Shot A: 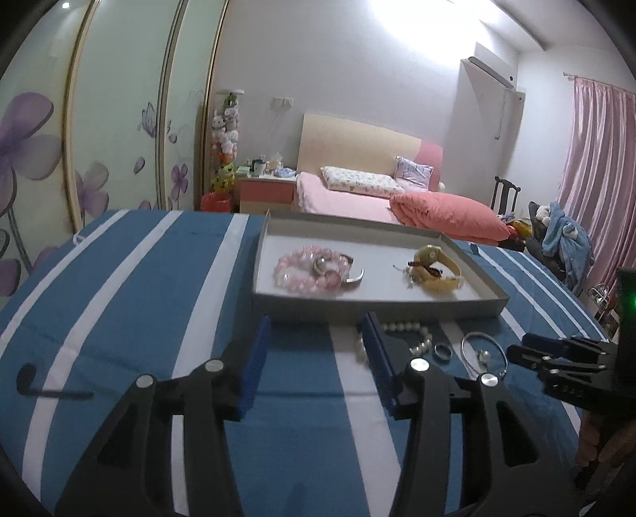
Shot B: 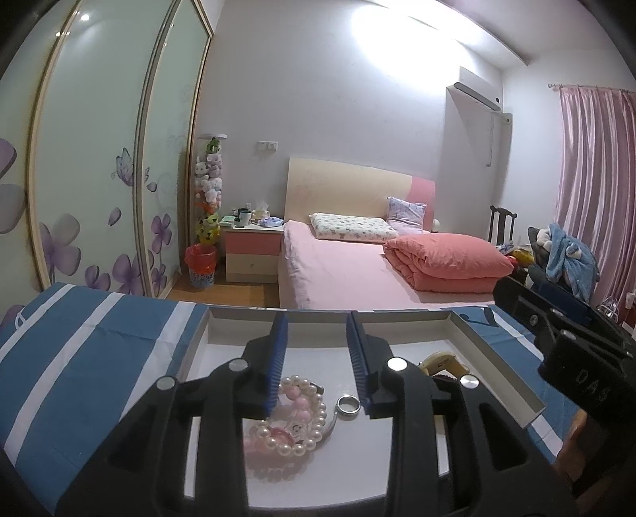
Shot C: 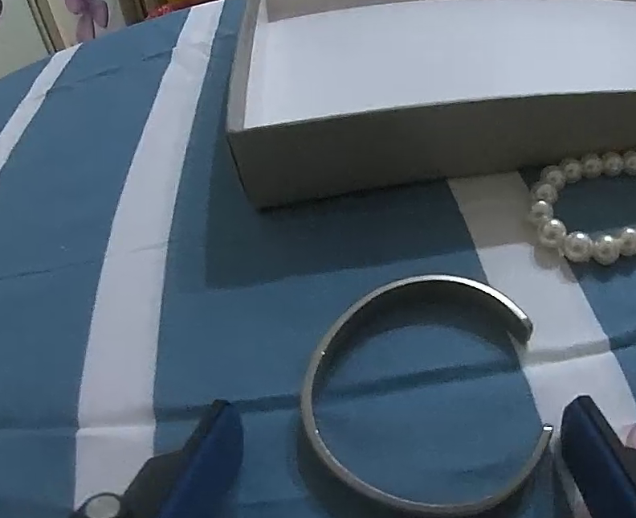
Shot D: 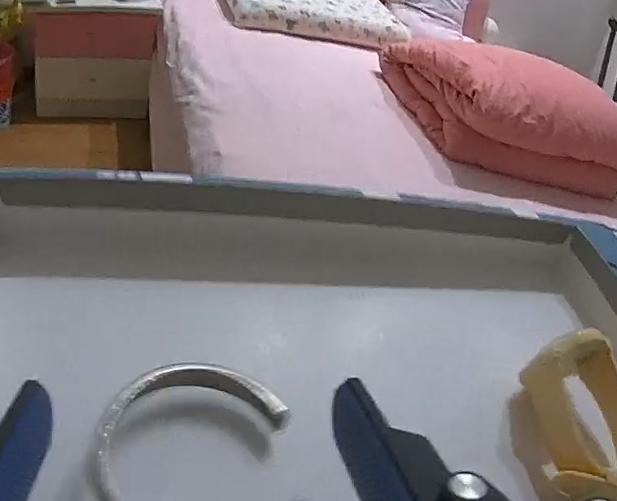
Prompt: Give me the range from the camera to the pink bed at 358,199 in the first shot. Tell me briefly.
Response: I'd say 172 centimeters.

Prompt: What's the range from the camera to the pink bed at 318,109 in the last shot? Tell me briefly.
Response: Maybe 116 centimeters.

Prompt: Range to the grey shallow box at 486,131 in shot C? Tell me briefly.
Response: Close to 15 centimeters.

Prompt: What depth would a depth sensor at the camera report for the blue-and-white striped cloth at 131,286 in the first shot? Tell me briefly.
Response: Roughly 22 centimeters.

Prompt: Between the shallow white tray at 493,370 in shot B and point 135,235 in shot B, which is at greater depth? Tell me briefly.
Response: My answer is point 135,235 in shot B.

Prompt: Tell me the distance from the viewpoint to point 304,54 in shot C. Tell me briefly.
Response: Its depth is about 25 centimeters.

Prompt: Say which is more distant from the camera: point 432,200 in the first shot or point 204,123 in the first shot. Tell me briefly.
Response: Point 204,123 in the first shot is the farther one.

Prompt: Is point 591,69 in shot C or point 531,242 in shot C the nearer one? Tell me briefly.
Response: Point 531,242 in shot C, it seems.

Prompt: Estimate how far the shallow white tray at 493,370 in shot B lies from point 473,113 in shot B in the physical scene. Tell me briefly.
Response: roughly 308 centimeters

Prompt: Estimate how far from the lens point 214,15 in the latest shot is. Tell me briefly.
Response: The camera is 156 centimeters from point 214,15 in the latest shot.

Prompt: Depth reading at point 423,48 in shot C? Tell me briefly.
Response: Around 24 centimeters.

